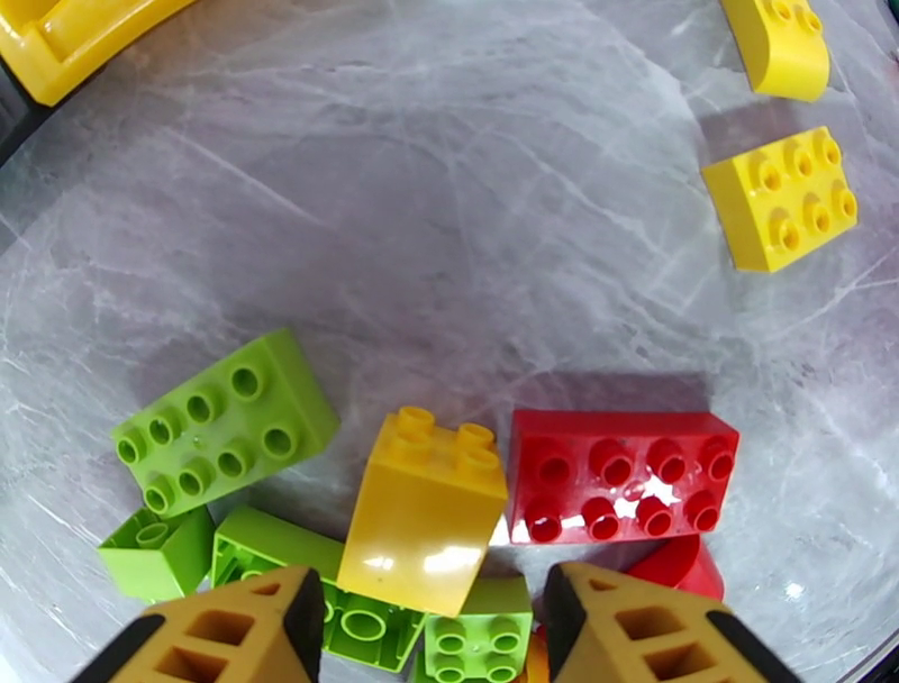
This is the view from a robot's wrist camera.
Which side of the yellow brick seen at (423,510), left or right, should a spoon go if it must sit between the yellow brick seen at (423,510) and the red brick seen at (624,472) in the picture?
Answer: right
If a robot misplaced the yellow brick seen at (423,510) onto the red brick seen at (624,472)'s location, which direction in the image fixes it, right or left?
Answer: left
